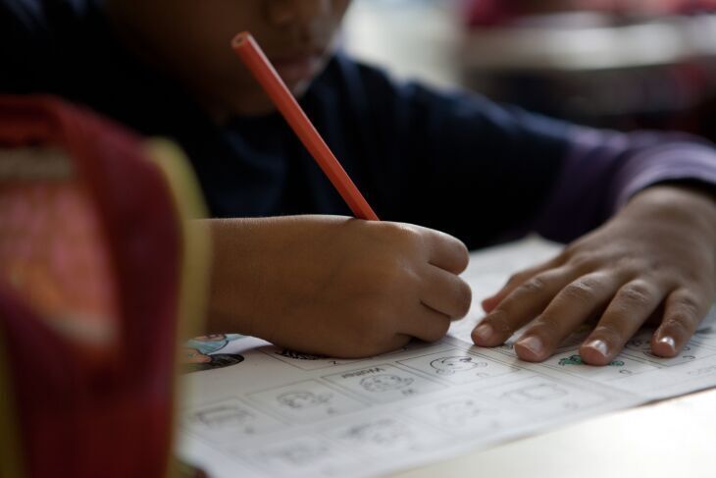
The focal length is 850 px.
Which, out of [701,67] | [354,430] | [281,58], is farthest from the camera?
[701,67]

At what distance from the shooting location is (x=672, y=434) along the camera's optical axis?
0.35 meters

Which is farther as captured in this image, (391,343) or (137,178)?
(391,343)

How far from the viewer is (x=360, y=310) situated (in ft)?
1.51

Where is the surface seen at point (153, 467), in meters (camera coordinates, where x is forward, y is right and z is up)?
(0.24, -0.06, -0.07)

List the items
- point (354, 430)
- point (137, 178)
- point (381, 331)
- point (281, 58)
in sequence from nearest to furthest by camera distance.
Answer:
point (137, 178)
point (354, 430)
point (381, 331)
point (281, 58)

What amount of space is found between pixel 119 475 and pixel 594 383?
0.26 m

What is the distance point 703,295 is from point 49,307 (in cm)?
44

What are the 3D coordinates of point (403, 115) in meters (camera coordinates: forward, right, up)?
(0.94, 0.05, 0.14)

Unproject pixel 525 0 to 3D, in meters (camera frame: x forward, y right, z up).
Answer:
(2.27, 0.45, 0.64)

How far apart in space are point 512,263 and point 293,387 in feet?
1.07

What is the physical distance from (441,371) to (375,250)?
3.1 inches

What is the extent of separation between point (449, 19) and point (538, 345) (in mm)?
2067

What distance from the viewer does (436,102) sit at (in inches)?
37.5

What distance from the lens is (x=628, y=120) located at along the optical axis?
195 centimetres

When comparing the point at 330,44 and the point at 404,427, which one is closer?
the point at 404,427

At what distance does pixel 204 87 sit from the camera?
75cm

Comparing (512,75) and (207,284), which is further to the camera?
(512,75)

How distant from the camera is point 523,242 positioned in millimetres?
789

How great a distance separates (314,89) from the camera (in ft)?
2.97

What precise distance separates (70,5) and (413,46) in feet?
5.69

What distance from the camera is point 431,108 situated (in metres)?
0.94

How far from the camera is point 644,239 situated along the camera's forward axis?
60 centimetres
